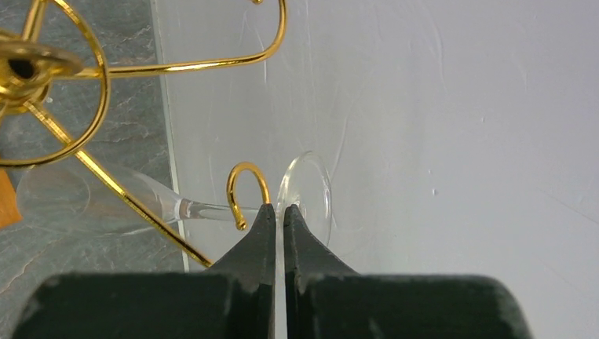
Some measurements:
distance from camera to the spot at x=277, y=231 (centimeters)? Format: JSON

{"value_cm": 11.1}

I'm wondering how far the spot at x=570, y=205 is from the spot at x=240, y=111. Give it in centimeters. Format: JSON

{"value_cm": 37.7}

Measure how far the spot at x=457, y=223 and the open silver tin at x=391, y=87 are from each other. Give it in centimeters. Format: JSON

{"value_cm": null}

